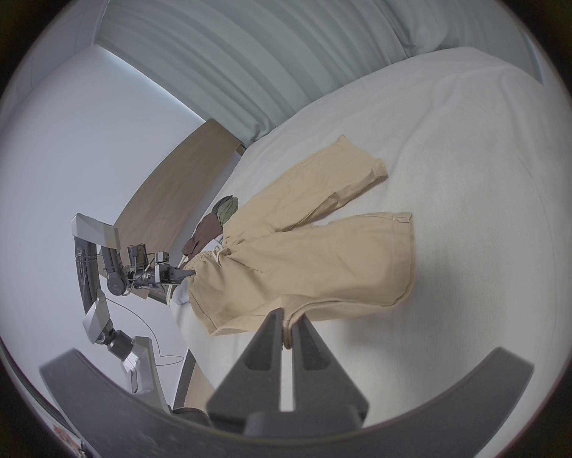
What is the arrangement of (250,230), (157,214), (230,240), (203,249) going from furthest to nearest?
1. (157,214)
2. (203,249)
3. (230,240)
4. (250,230)

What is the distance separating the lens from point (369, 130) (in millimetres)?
311

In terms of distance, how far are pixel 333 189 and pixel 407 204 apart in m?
0.111

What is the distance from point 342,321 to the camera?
152mm

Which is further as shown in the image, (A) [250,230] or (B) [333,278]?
(A) [250,230]

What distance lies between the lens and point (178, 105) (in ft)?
3.292

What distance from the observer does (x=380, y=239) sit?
0.171m

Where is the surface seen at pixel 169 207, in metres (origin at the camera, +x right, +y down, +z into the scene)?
(-0.794, -0.155, 0.899)

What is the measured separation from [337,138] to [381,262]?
1.223 ft

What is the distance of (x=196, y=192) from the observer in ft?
3.423

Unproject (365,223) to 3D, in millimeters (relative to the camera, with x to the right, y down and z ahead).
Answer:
(108, -8, 192)

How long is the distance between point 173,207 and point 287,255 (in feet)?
3.410

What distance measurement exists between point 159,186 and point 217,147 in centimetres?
59.7

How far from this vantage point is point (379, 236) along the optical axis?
17.4 centimetres

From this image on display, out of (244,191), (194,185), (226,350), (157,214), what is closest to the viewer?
(226,350)

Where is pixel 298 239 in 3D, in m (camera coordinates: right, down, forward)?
(0.021, 0.016, 0.251)

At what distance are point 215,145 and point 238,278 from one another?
1.322 m

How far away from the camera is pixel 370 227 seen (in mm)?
186

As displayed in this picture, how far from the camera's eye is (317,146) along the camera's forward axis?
43.6 centimetres

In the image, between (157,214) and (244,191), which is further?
(157,214)

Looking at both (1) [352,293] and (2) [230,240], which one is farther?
(2) [230,240]

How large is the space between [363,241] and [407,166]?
143mm

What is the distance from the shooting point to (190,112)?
43.06 inches
